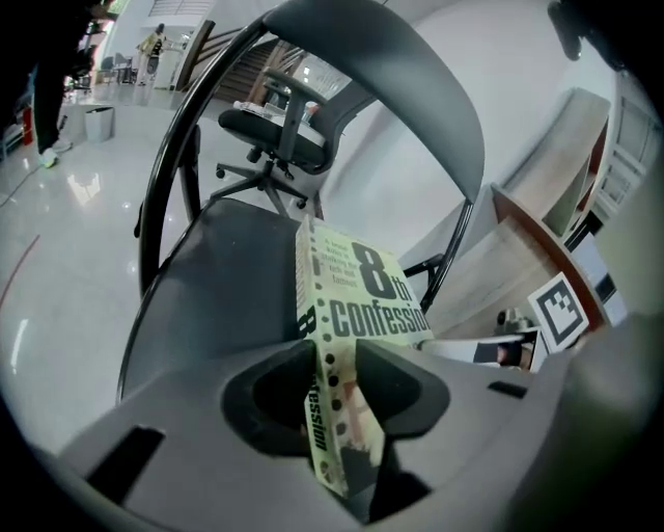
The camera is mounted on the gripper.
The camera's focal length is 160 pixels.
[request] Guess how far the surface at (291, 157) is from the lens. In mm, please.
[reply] Estimated at 546 millimeters.
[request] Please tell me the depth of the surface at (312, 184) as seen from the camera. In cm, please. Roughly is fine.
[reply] The depth is 121 centimeters.
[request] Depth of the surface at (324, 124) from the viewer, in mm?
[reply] The camera is 574 millimeters from the surface at (324, 124).
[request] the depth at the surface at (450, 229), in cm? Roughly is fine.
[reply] About 33 centimeters.
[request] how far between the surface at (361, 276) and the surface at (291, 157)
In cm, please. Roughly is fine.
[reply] Around 63 centimeters, point to point.
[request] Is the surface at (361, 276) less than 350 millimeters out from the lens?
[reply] Yep.
